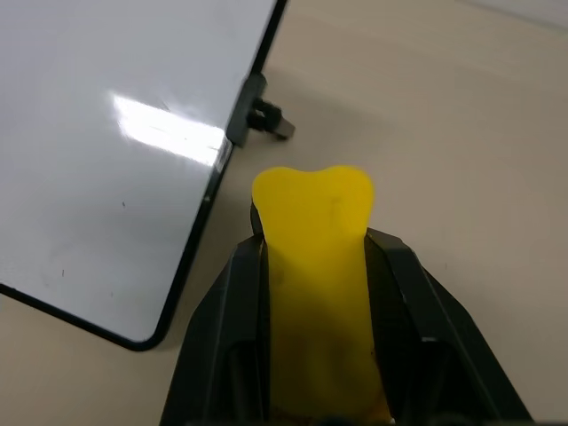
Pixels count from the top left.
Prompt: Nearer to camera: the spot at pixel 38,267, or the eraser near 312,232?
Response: the eraser near 312,232

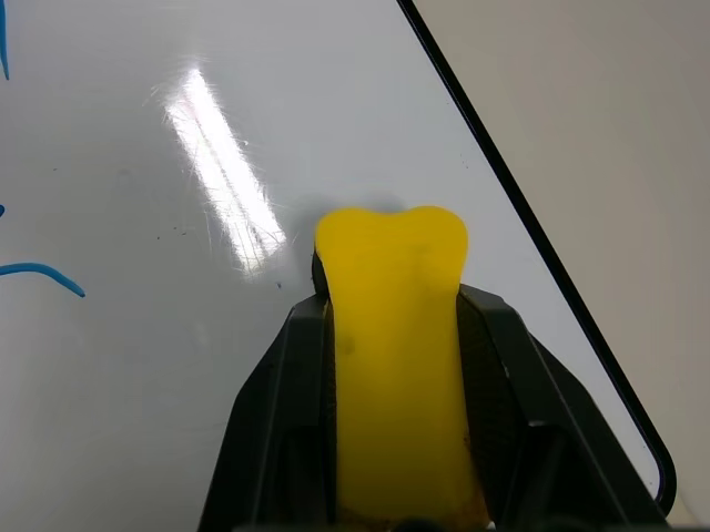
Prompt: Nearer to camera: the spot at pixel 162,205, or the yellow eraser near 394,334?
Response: the yellow eraser near 394,334

